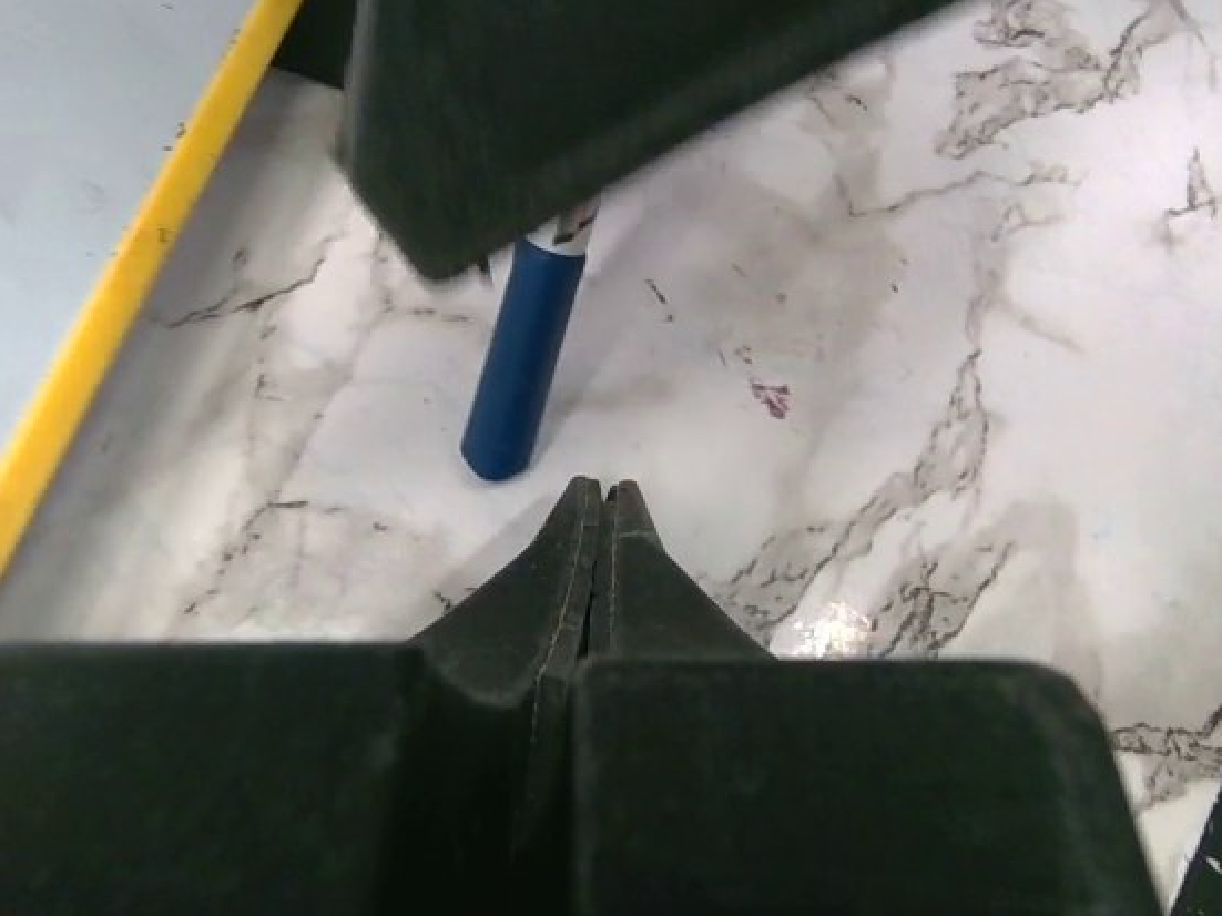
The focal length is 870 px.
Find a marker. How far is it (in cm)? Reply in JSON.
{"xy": [551, 256], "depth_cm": 13.0}
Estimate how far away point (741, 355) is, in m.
0.172
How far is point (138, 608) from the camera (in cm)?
13.4
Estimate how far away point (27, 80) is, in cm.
11.6
